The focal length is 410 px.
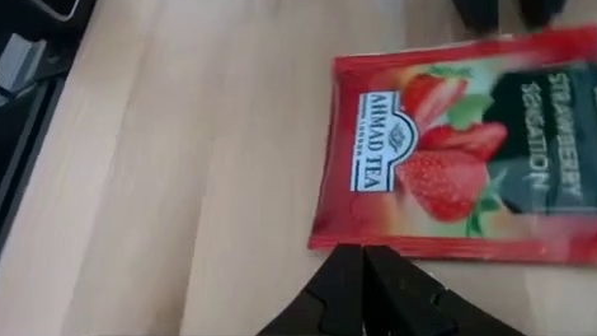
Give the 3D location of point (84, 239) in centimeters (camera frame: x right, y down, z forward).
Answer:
(-7.7, 2.6, 15.4)

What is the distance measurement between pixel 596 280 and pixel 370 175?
59 mm

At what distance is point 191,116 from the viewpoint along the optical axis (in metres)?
0.160

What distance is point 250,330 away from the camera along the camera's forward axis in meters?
0.115

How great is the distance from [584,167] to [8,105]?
0.237 metres

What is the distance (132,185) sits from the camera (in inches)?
6.13

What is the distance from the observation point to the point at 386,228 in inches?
4.26

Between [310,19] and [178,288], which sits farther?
[310,19]

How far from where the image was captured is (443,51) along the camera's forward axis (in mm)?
127

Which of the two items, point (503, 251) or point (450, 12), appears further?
point (450, 12)

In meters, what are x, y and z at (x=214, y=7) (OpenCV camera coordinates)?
(-0.037, -0.070, 0.187)

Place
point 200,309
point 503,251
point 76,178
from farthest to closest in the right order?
point 76,178 > point 200,309 > point 503,251

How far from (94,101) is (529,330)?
183 mm

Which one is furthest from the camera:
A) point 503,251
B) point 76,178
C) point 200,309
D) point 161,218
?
point 76,178

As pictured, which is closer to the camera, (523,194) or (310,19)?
(523,194)

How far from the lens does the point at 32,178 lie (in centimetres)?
18.0

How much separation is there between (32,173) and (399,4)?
0.163 m

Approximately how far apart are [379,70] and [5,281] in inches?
6.15

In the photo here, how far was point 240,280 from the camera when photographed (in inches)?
4.76

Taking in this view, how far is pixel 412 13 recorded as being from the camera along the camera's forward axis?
0.462 ft

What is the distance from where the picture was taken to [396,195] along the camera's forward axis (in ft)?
0.363

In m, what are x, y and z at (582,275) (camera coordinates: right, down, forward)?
(0.063, 0.024, 0.088)

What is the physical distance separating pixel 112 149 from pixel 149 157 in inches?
0.82
